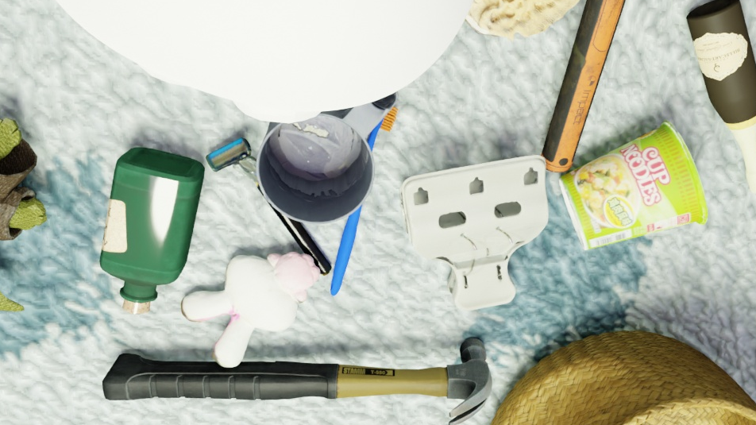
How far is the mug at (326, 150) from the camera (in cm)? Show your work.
Edges: (269, 202), (395, 95)
Real span parallel to the image plane ≈ 12.8 cm
Span in the image = √((395 − 269)² + (202 − 95)²) = 165 px
Focal length ≈ 730 px
Depth = focal length × real span / span in the image = 730 × 12.8 / 165 = 56.6 cm
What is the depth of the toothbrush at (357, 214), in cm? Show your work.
Edges: (391, 108), (332, 295)
Real span parallel to the image plane ≈ 17.1 cm
Span in the image = √((391 − 332)² + (295 − 108)²) = 196 px
Depth = focal length × real span / span in the image = 730 × 17.1 / 196 = 63.7 cm
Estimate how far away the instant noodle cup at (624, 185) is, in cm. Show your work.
Edges: (569, 214), (696, 167)
Real span parallel to the image plane ≈ 12.0 cm
Span in the image = √((696 − 569)² + (214 − 167)²) = 135 px
Depth = focal length × real span / span in the image = 730 × 12.0 / 135 = 64.9 cm
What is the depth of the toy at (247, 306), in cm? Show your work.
Edges: (214, 348), (319, 269)
Real span parallel to the image plane ≈ 11.5 cm
Span in the image = √((319 − 214)² + (348 − 269)²) = 131 px
Depth = focal length × real span / span in the image = 730 × 11.5 / 131 = 64.1 cm
